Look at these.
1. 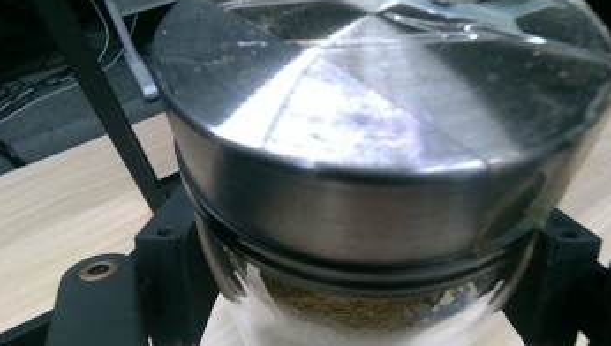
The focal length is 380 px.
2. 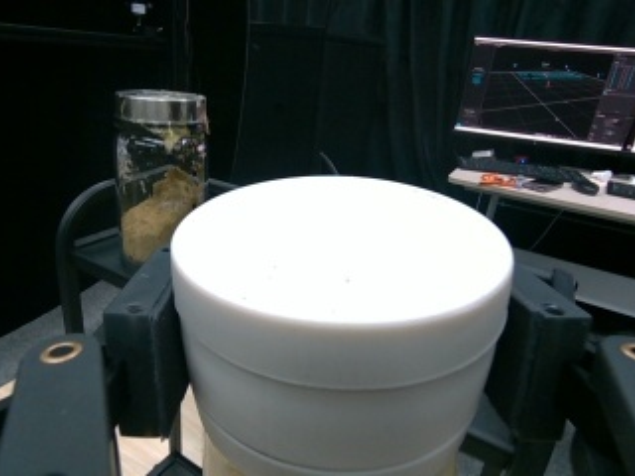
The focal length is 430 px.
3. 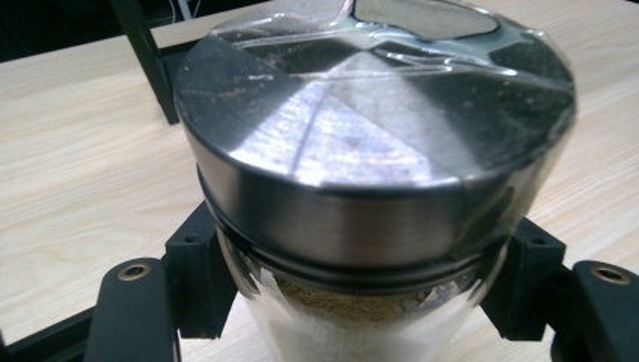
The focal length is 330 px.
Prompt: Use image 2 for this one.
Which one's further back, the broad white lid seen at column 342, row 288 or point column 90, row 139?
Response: point column 90, row 139

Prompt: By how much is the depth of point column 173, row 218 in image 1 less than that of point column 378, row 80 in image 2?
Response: 205.9 centimetres

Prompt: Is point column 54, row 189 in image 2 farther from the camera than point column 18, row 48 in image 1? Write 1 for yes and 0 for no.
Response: 0

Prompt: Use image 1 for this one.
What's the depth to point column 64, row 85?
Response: 193.6 centimetres

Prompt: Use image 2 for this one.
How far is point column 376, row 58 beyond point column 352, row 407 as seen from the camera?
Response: 193.3 centimetres

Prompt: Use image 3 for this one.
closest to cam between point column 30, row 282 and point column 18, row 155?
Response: point column 30, row 282

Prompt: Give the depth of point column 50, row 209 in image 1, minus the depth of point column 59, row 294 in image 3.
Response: 20.9 centimetres

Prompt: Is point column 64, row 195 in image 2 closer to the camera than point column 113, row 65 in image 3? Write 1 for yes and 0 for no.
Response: 0

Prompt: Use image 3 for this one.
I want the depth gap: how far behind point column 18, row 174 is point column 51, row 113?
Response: 6.0 centimetres

